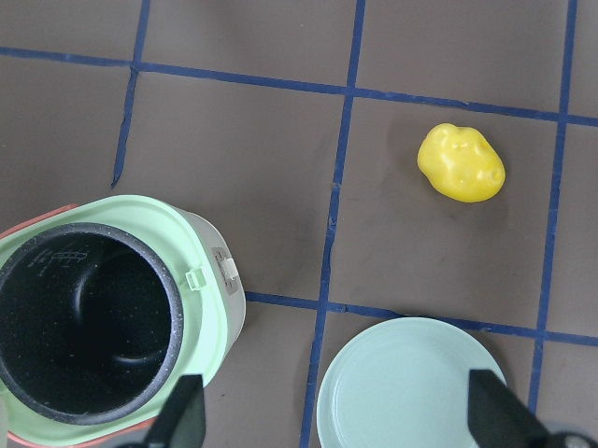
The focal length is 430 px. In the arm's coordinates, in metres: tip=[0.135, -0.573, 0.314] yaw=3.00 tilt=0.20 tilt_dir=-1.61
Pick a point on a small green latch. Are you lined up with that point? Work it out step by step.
Small green latch: at (194, 276)
Going straight down, the gripper lands at: (319, 306)
Offset right in the image ≈ -0.094 m
Offset up in the image ≈ 0.037 m
Image right, in the arm's axes = (cos(yaw), sin(yaw)) = (cos(3.00), sin(3.00)) = (-0.990, 0.141)
Image up, in the arm's axes = (-sin(yaw), cos(yaw)) = (-0.141, -0.990)
Move = offset right × image right + offset up × image up = -0.094 × (-0.990, 0.141) + 0.037 × (-0.141, -0.990) = (0.088, -0.050) m
Target = tip + move = (0.135, -0.573) + (0.088, -0.050) = (0.223, -0.623) m
Distance to move = √(0.088² + (-0.050)²) = 0.101 m
Lined up (within 0.02 m)? 0.101 ≥ 0.02, so no
